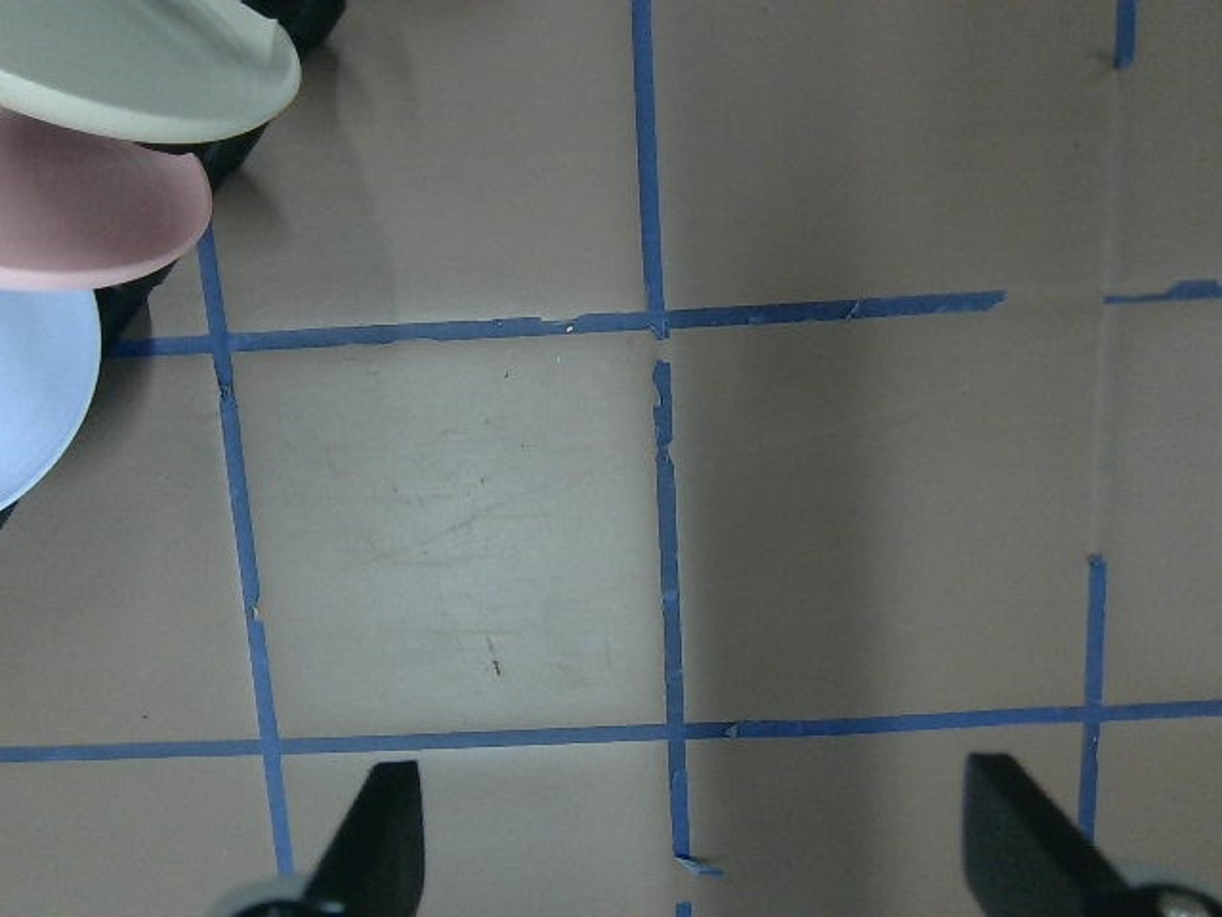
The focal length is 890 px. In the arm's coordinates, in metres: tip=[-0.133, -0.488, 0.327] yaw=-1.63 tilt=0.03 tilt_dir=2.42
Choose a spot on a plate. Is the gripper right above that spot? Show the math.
Plate: pixel (48, 329)
Spot straight below the gripper: (652, 484)
Gap right in the picture ≈ -0.314 m
Gap up in the picture ≈ 0.093 m
Picture right, in the arm's axes = (cos(yaw), sin(yaw)) = (cos(-1.63), sin(-1.63)) = (-0.059, -0.998)
Picture up, in the arm's axes = (-sin(yaw), cos(yaw)) = (0.998, -0.059)
Move = gap right * picture right + gap up * picture up = -0.314 * (-0.059, -0.998) + 0.093 * (0.998, -0.059) = (0.111, 0.308) m
Goal = tip + move = (-0.133, -0.488) + (0.111, 0.308) = (-0.022, -0.180) m
Length of the move = sqrt(0.111^2 + 0.308^2) = 0.327 m
Lined up (within 0.02 m)? 0.327 >= 0.02, so no
